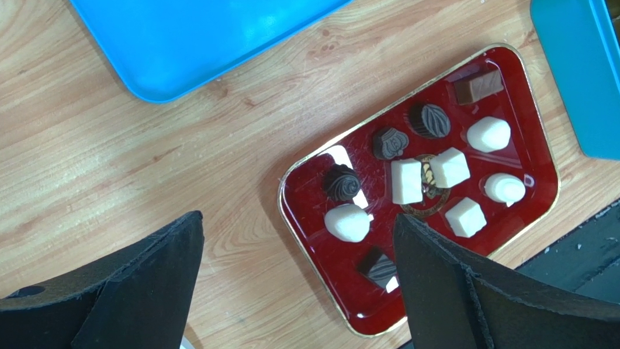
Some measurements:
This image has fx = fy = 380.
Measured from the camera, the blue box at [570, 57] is thirty-three centimetres away.
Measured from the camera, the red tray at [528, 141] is thirty-five centimetres away.
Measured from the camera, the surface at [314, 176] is thirty centimetres away.
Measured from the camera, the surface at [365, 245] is thirty-two centimetres away.
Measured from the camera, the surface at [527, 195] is thirty-seven centimetres away.
